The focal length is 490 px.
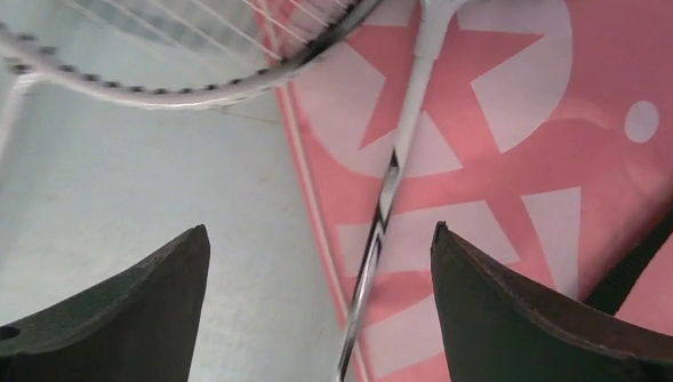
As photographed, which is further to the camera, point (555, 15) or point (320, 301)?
point (320, 301)

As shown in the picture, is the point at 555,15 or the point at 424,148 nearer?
the point at 555,15

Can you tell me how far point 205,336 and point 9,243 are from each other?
0.109m

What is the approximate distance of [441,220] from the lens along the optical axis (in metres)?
0.208

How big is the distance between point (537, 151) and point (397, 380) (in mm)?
128

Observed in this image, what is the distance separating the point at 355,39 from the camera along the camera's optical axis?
7.19 inches

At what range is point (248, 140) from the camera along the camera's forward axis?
223 mm

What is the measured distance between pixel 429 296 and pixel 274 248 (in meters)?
0.077

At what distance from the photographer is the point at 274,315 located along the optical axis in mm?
254

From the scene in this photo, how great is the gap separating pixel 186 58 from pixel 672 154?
20.1 cm

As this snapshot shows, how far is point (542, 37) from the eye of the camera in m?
0.176

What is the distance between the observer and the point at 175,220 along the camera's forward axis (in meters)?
0.236

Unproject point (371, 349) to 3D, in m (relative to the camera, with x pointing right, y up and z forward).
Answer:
(0.017, -0.076, 0.239)

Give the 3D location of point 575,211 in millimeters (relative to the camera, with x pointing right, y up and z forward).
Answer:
(95, -8, 198)

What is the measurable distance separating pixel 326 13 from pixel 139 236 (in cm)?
14.0

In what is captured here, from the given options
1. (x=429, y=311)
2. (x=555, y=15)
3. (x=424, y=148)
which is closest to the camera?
(x=555, y=15)

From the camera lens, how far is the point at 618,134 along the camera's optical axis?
0.189 meters

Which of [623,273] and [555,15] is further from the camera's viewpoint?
[623,273]

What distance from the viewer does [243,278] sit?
9.70 inches

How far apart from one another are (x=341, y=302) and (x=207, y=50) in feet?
0.423

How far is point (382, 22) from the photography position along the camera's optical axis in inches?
7.07

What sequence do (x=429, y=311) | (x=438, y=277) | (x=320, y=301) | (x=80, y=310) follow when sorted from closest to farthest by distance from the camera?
(x=80, y=310) < (x=438, y=277) < (x=429, y=311) < (x=320, y=301)

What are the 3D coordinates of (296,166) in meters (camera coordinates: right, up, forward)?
(-0.017, 0.011, 0.211)
